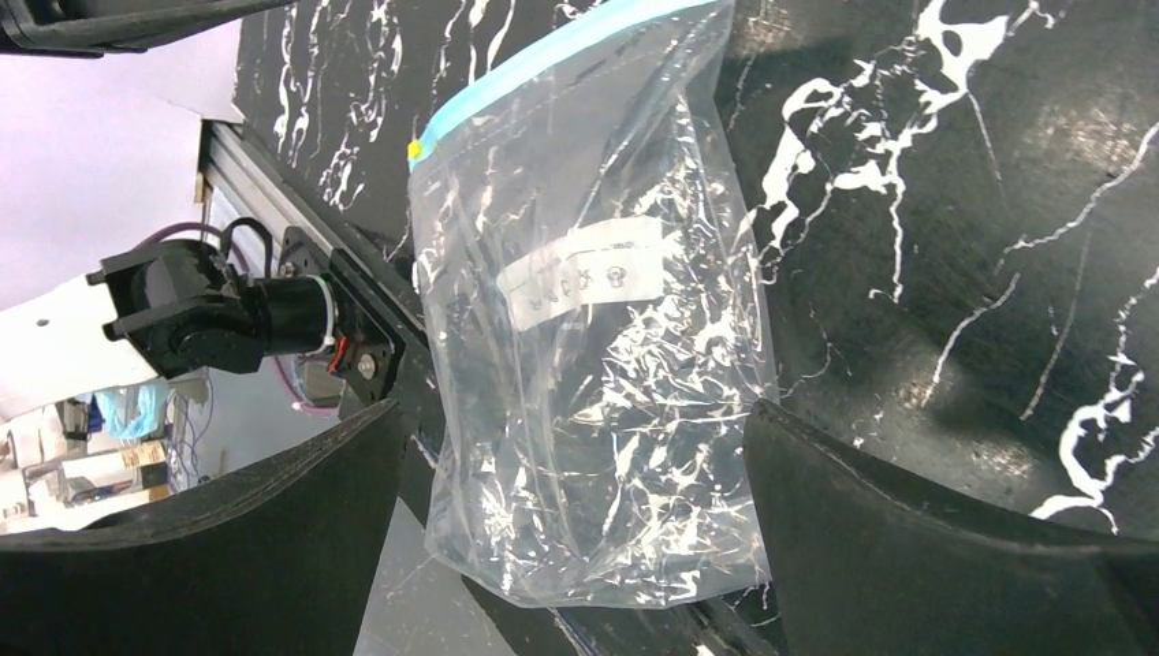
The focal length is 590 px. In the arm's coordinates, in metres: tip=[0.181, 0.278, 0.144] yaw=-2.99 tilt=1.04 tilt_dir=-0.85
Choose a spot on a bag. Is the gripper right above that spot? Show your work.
Bag: at (602, 340)
Spot straight below the gripper: (786, 364)
Offset right in the picture ≈ -0.098 m
Offset up in the picture ≈ 0.006 m
Picture right, in the arm's axes = (cos(yaw), sin(yaw)) = (cos(-2.99), sin(-2.99)) = (-0.989, -0.151)
Picture up, in the arm's axes = (-sin(yaw), cos(yaw)) = (0.151, -0.989)
Move = offset right × picture right + offset up × picture up = -0.098 × (-0.989, -0.151) + 0.006 × (0.151, -0.989) = (0.098, 0.009) m
New position = tip + move = (0.181, 0.278) + (0.098, 0.009) = (0.279, 0.287) m
Length of the move = √(0.098² + 0.009²) = 0.098 m
Lined up (within 0.02 m)? 0.098 ≥ 0.02, so no
